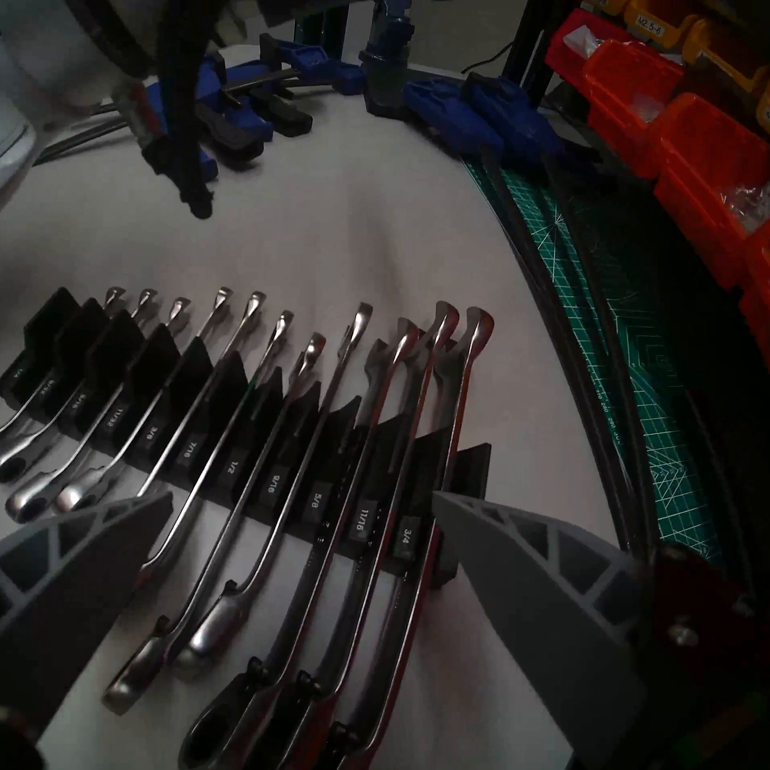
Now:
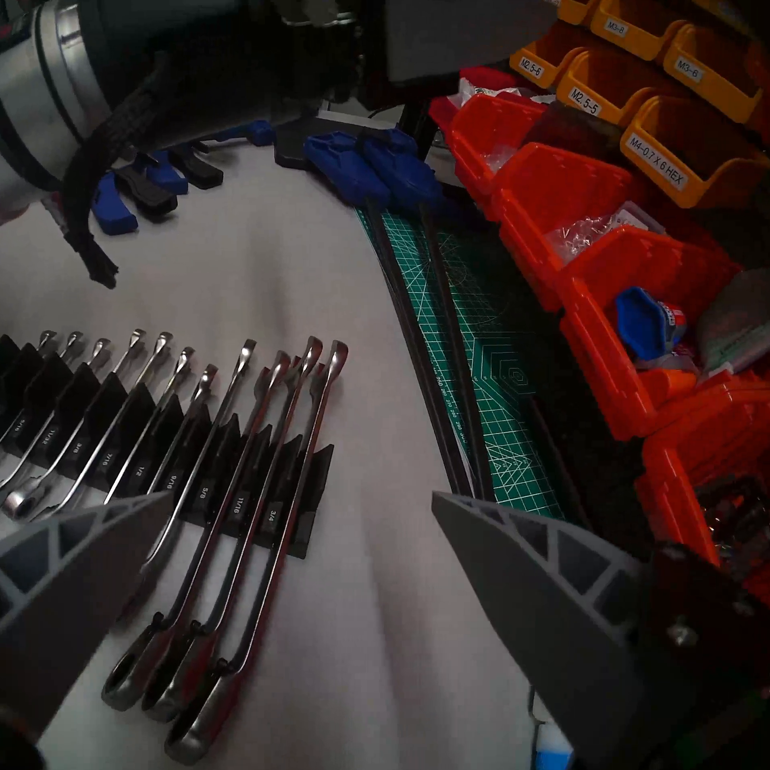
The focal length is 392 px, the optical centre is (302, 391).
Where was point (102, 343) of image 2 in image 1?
[181, 303]
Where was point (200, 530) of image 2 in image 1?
[307, 548]
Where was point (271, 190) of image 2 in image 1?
[366, 140]
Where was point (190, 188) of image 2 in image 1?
[275, 135]
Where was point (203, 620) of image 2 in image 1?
[313, 671]
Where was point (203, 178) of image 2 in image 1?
[290, 123]
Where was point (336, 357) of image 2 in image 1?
[478, 329]
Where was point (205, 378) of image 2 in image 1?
[311, 350]
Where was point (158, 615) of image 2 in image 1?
[254, 662]
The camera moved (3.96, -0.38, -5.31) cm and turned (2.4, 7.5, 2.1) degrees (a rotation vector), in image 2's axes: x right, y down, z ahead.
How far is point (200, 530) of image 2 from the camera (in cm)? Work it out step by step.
Same point in image 1: (307, 548)
Lens distortion: small
With the camera's turn undone = (307, 548) rotated by (-2.4, -7.5, -2.1) degrees = (261, 569)
Parallax in x = 261 − 200 = 61 px
Pixels from centre = 261 − 302 = -41 px
Depth = (focal length × move right − pixels from centre × move ahead) ÷ parallax = (392 × 3.96 − (-41) × (-5.31)) ÷ 61 = (1552.32 − 217.71) ÷ 61 = 1334.61 ÷ 61 = 21.9 cm
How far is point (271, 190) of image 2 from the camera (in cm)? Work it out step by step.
Same point in image 1: (366, 140)
Lens distortion: too large to triangulate
Estimated depth ≈ 42.4 cm
